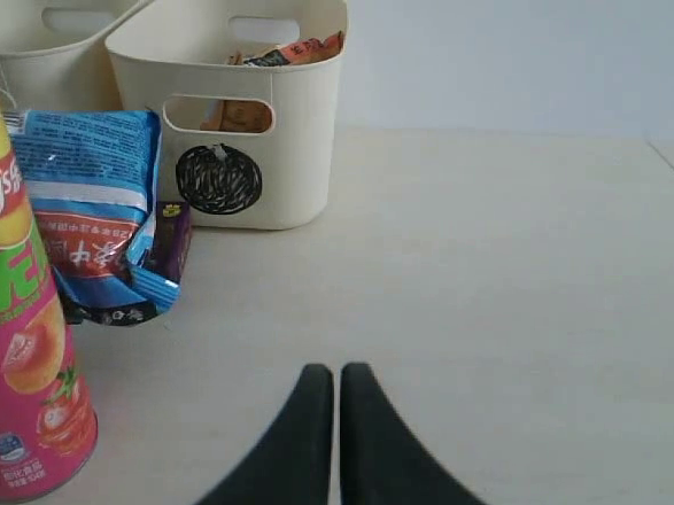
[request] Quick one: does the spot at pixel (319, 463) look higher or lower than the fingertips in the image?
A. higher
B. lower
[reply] B
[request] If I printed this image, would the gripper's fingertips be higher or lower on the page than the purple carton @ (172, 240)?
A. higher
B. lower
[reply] B
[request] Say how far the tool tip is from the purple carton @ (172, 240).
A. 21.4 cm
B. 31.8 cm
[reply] B
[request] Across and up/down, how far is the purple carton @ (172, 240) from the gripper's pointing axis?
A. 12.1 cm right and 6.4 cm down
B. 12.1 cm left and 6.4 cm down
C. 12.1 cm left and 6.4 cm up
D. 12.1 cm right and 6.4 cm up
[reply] B
